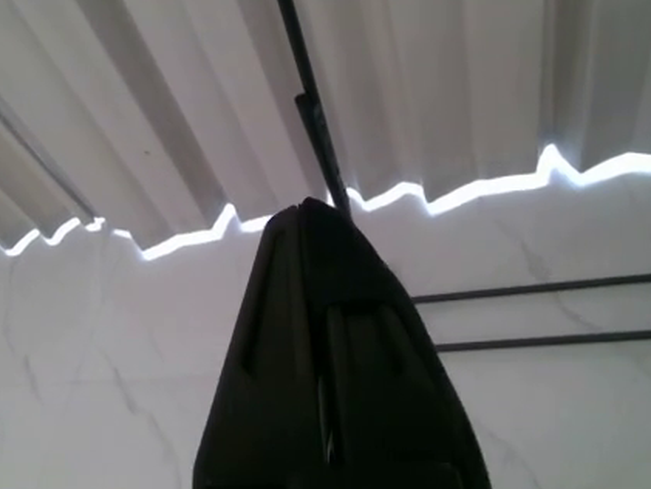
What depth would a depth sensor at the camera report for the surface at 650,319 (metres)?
1.21 metres.

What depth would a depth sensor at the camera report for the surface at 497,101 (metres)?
1.31 metres.

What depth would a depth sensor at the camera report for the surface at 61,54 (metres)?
1.22 metres.

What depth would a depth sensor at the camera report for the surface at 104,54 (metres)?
1.21 metres.

